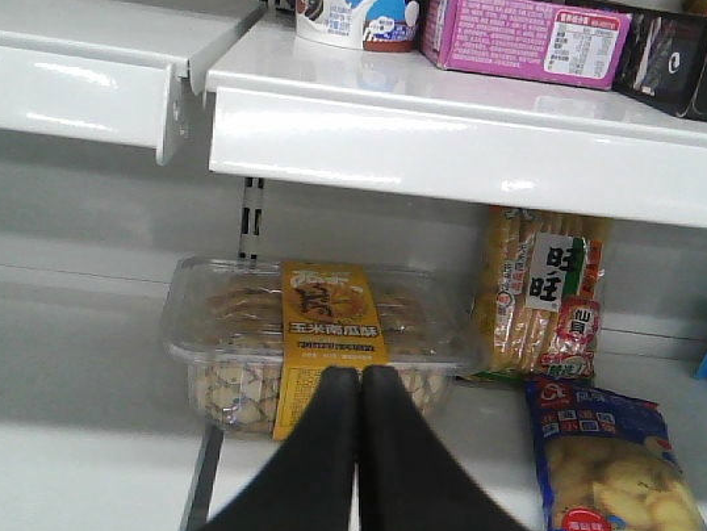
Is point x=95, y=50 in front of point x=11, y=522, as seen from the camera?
Yep
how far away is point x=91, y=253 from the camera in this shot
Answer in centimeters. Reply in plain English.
64.0 cm or so.
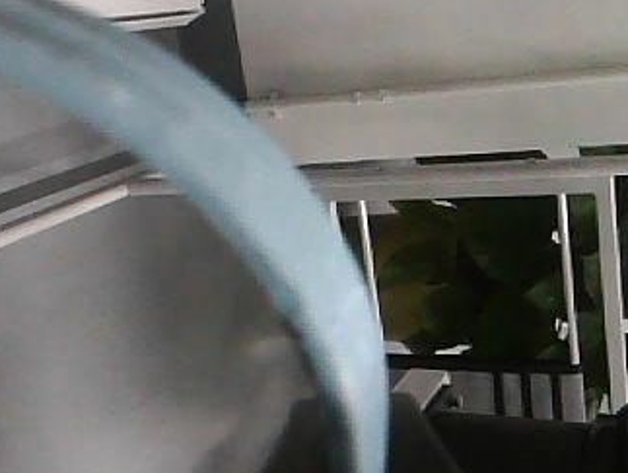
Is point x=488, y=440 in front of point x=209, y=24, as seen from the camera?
Yep
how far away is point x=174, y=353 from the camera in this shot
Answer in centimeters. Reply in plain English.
160.1 cm or so.
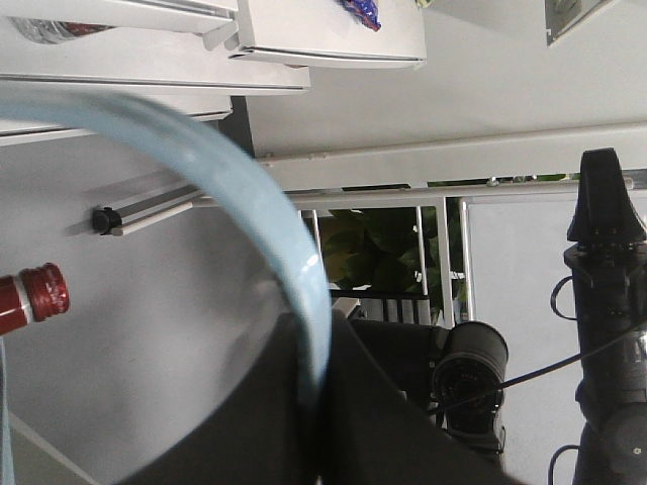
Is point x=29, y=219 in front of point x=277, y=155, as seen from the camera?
Yep
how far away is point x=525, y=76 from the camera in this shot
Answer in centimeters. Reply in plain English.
121.0 cm or so.
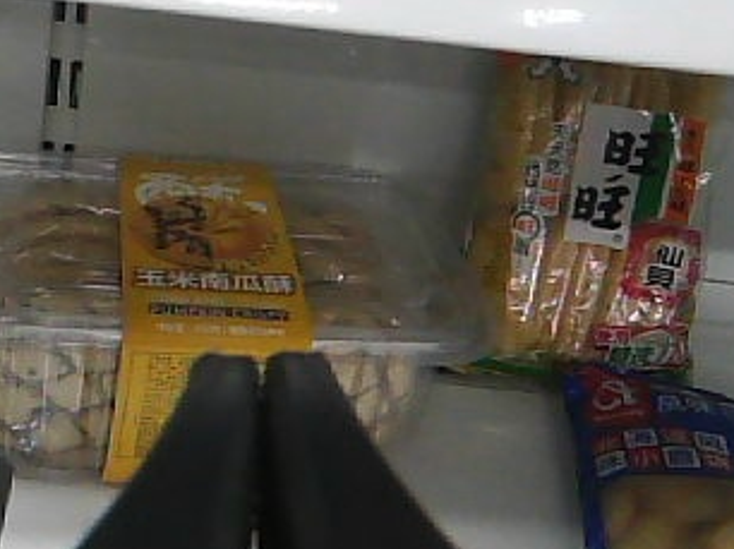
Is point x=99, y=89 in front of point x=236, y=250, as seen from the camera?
Nope
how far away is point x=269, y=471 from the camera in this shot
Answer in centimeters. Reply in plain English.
9.7 cm or so.
